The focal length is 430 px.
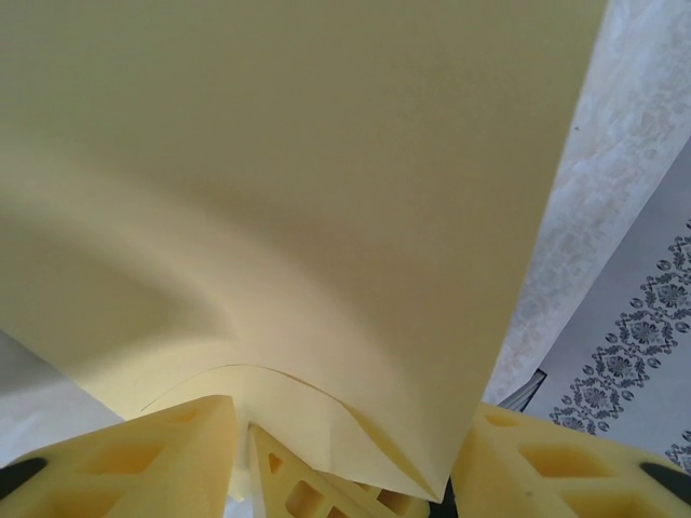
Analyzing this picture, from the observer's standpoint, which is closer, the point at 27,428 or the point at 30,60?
the point at 30,60

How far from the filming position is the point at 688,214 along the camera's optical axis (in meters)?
0.526

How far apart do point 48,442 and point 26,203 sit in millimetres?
63

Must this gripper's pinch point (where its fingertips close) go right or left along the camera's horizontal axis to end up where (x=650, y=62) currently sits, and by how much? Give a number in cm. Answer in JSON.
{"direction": "right", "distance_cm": 17.7}

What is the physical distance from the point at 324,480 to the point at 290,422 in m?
0.021

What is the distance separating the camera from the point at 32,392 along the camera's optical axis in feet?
0.295

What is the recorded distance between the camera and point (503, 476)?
0.063 m

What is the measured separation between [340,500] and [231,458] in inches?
2.04

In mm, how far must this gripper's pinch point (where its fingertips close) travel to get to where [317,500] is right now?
48

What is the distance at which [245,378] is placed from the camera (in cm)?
11.9

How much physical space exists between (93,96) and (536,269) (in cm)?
30.0

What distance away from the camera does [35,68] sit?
0.205ft

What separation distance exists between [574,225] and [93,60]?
12.97 inches

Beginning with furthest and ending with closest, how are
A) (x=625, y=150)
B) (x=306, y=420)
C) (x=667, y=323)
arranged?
(x=667, y=323)
(x=625, y=150)
(x=306, y=420)

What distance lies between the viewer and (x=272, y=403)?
0.123m

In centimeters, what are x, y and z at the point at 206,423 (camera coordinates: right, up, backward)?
(-2.4, -2.9, -7.6)

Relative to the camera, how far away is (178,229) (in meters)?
0.084

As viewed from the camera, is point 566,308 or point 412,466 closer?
point 412,466

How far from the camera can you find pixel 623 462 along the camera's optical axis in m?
0.063

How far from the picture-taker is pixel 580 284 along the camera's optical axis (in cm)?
45.7

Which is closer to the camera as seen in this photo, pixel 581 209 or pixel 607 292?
pixel 581 209

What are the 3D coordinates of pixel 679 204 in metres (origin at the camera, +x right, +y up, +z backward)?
(0.430, 0.073, -0.530)

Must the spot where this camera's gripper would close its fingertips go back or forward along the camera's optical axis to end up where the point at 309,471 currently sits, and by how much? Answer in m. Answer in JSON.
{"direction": "forward", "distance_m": 0.033}

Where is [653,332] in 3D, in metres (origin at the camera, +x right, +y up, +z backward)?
(0.422, -0.094, -0.562)

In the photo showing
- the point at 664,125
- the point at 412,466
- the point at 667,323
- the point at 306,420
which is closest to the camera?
the point at 412,466

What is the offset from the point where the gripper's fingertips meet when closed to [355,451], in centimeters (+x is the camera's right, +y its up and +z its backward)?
(0.4, -1.4, -1.4)

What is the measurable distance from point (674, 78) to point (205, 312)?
35.1cm
